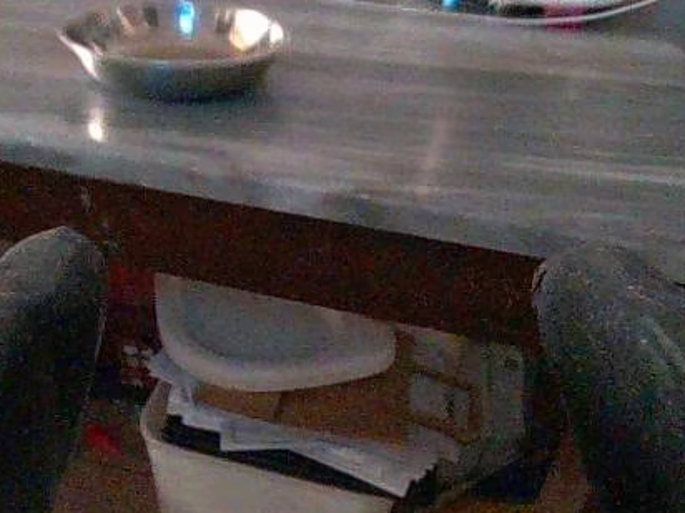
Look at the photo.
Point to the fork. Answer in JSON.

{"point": null}

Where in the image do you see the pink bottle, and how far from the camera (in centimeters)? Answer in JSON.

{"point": null, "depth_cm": null}

Has the shiny metal bowl got more than 20 centimeters of space between it and the camera? Answer in JSON.

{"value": true}

Give the pixel coordinates of a white bin. Answer in JSON.

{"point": [268, 490]}

